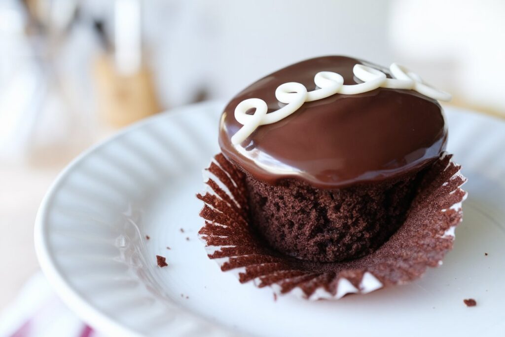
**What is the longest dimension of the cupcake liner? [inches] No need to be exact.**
My estimate is 3 in.

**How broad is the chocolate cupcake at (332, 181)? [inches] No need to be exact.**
3 in

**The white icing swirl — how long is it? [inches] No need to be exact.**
Roughly 3 in.

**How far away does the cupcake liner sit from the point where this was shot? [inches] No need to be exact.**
The camera is 9 in from the cupcake liner.

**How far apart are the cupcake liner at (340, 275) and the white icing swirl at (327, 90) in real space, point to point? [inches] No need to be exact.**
Estimated: 2 in.

